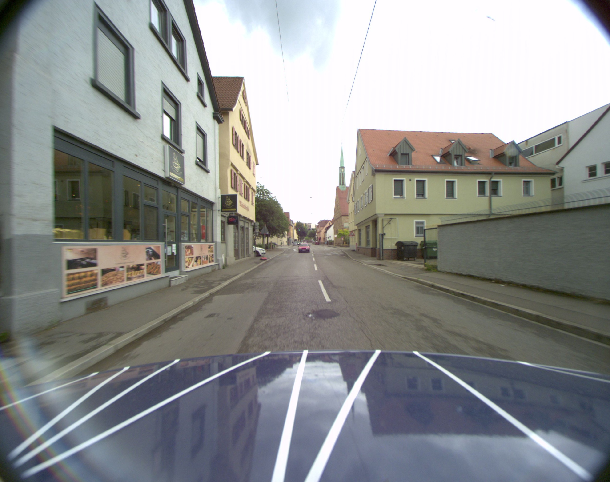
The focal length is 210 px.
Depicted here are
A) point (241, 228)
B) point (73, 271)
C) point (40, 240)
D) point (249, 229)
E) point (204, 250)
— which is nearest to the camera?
point (40, 240)

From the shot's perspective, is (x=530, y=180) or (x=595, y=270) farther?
(x=530, y=180)

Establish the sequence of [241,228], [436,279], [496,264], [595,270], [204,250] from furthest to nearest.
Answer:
[241,228]
[204,250]
[436,279]
[496,264]
[595,270]

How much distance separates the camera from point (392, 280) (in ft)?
30.8

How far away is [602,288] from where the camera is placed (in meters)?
4.57

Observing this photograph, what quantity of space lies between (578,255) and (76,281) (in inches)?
434

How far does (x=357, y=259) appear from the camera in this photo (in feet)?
61.4

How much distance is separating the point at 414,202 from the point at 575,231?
40.3ft

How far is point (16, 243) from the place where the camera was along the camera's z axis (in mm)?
3414

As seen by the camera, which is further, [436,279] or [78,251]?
[436,279]

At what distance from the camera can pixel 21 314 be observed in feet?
11.1

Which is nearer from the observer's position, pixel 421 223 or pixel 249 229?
pixel 421 223

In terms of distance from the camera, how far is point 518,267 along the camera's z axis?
6.29 m

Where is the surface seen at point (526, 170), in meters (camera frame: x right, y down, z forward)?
(18.19, -6.01, 17.66)

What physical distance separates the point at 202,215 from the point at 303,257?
12.1 m

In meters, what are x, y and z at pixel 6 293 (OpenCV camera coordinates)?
(-4.62, 0.77, 3.30)

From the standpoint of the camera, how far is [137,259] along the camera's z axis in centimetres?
604

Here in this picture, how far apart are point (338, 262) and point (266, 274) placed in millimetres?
7275

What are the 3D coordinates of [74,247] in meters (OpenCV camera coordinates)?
(-4.90, 0.07, 4.53)

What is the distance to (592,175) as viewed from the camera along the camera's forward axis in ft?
60.9

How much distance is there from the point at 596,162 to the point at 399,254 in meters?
17.5

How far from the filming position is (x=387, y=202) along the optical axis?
16.5 m

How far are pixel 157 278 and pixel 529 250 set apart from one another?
1104 cm
